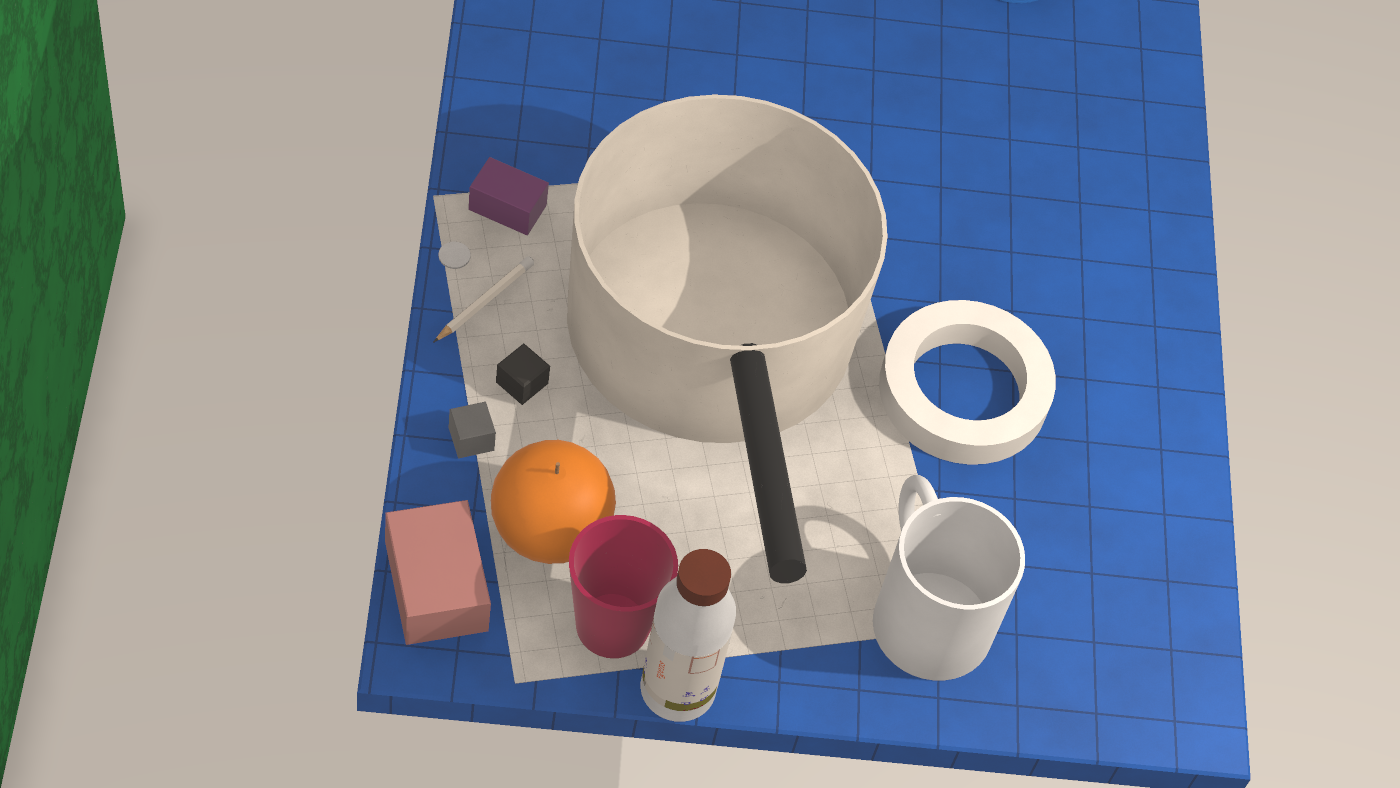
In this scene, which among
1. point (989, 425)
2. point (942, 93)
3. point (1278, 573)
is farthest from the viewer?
point (1278, 573)

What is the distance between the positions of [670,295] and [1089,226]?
0.307 metres

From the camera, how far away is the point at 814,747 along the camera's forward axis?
1587 millimetres

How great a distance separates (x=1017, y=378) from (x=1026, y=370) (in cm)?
2.1

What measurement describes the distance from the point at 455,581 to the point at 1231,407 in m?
1.293

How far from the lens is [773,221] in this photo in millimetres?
1774

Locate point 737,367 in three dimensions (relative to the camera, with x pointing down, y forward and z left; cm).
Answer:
(-1.6, 157.6, -2.3)

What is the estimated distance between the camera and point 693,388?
63.86 inches

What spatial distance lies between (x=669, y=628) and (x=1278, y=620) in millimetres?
1191

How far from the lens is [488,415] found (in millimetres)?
1641

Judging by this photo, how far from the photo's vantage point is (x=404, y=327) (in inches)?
101.91

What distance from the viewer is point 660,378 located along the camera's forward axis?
5.327ft

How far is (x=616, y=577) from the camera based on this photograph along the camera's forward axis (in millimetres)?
1591

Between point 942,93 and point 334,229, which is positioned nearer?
point 942,93

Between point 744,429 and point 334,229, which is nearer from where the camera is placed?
point 744,429

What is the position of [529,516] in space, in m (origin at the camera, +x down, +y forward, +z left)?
(0.074, 1.564, 0.103)

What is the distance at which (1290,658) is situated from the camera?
2.495 meters

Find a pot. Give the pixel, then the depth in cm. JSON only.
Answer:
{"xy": [724, 269], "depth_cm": 174.7}
